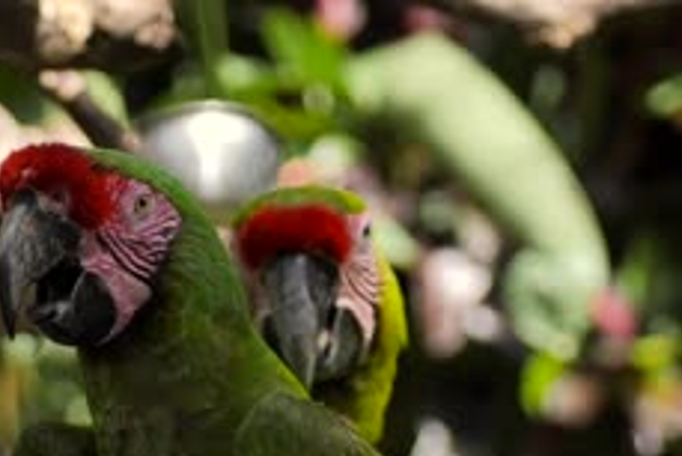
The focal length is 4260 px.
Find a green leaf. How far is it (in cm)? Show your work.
Location: (495, 177)
Edge pixels: (400, 43), (588, 326)
Size in pixels = √((588 - 400)² + (326 - 43)²) = 340 px
Physical size ≈ 27.0 cm
Distance = focal length × physical size / size in pixels = 4260 × 27.0 / 340 = 338.3 cm
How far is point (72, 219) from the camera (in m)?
2.27
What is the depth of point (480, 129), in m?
3.33
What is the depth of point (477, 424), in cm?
379.6
